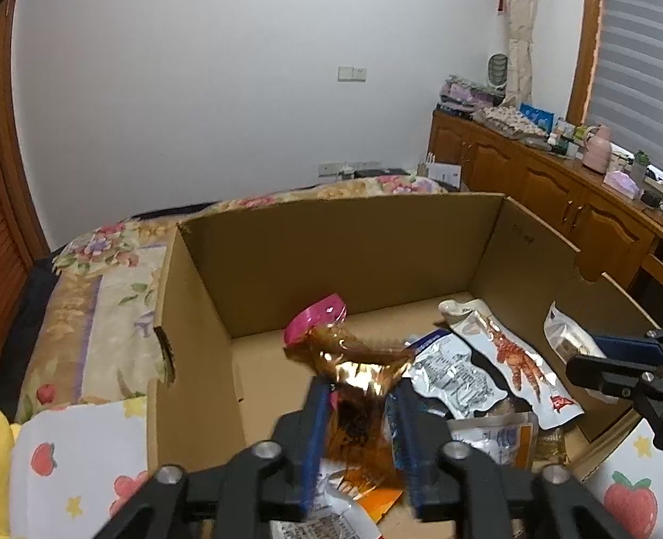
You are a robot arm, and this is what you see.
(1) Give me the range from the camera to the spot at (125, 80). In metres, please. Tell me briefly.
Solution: 1.2 m from the camera.
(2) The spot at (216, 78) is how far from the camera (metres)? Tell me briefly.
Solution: 1.4 m from the camera.
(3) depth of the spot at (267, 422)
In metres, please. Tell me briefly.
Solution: 0.2 m, roughly.
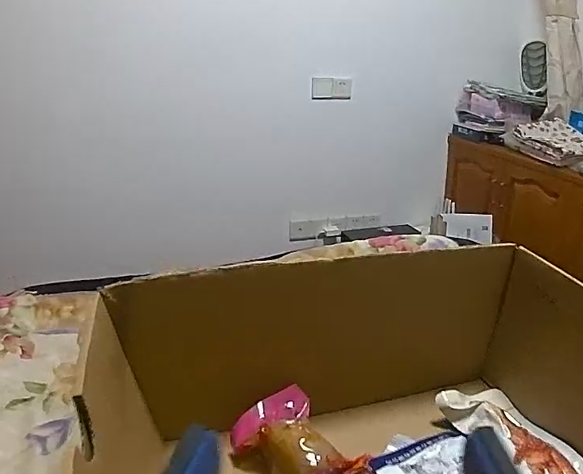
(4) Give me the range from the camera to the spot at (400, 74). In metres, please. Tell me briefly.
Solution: 2.0 m from the camera.
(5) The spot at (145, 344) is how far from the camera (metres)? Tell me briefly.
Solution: 0.3 m from the camera.
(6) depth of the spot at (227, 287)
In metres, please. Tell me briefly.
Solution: 0.3 m, roughly.
